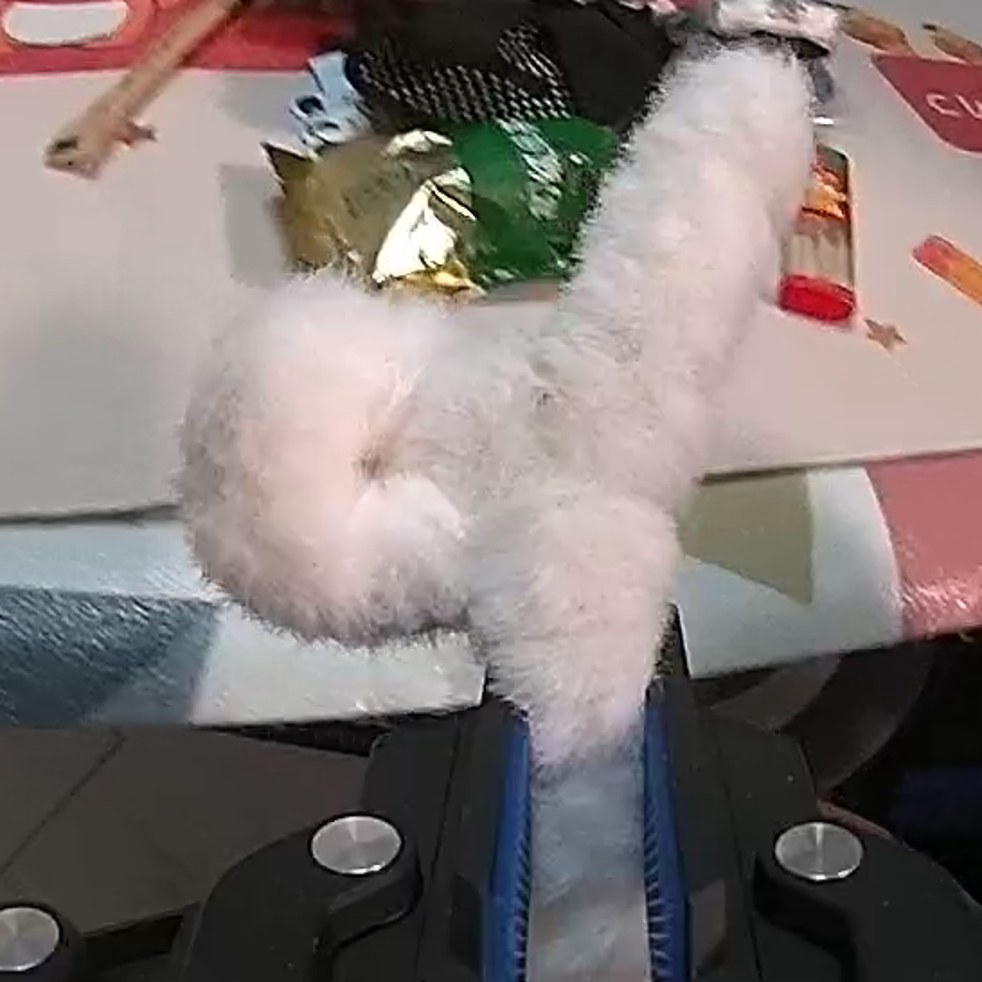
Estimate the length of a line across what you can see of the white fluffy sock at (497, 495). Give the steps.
True size ≈ 5.1 cm
Endpoints: (186, 437), (678, 529)
Size in the image = √((678 - 186)² + (529 - 437)²) = 501 px
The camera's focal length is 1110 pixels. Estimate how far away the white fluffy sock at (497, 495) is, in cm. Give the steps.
Distance from the camera = focal length · true size / size in the image = 1110 · 5.1 / 501 = 11.3 cm
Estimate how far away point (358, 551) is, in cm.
10.6
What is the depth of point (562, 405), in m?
0.107
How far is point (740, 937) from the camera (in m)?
0.072
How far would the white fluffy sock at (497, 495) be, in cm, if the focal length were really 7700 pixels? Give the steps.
Distance from the camera = focal length · true size / size in the image = 7700 · 5.1 / 501 = 78.4 cm
